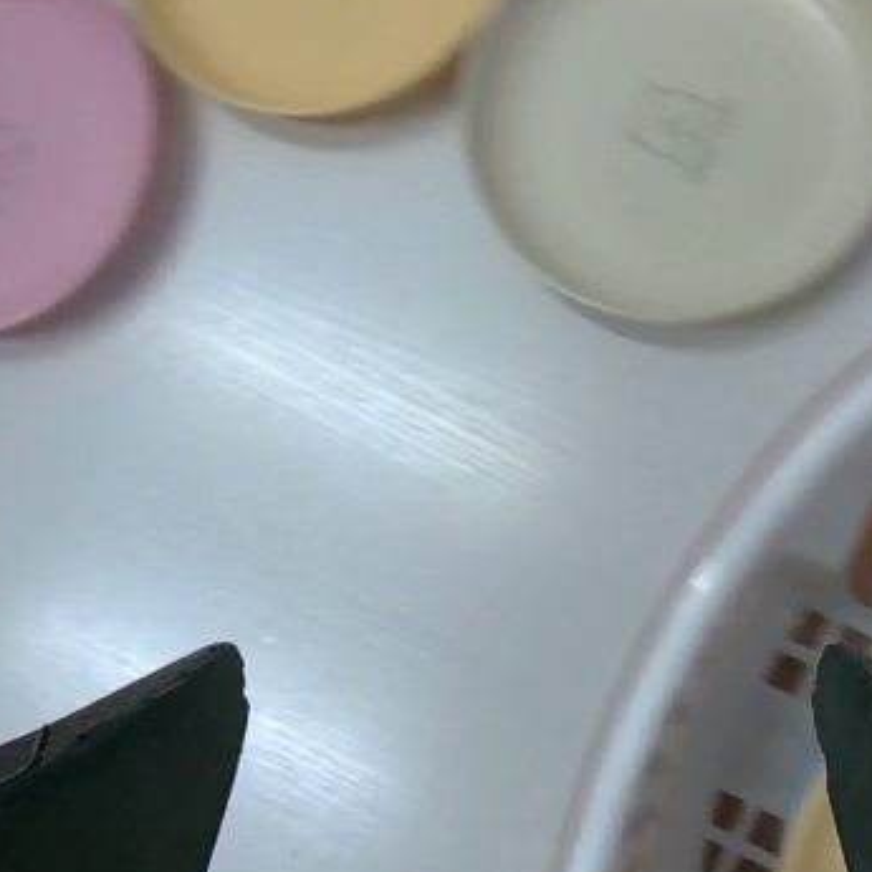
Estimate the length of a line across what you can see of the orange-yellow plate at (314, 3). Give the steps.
Real span ≈ 16.7 cm
Edge pixels: (142, 29), (476, 29)
Span in pixels = 476 − 142 = 334 px
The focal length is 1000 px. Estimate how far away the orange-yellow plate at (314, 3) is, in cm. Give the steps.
Distance from the camera = focal length × real span / span in pixels = 1000 × 16.7 / 334 = 50.0 cm
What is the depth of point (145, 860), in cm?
11.2
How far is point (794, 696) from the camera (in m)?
0.432
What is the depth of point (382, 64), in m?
0.471
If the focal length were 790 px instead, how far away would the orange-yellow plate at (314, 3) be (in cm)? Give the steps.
Distance from the camera = focal length × real span / span in pixels = 790 × 16.7 / 334 = 39.5 cm
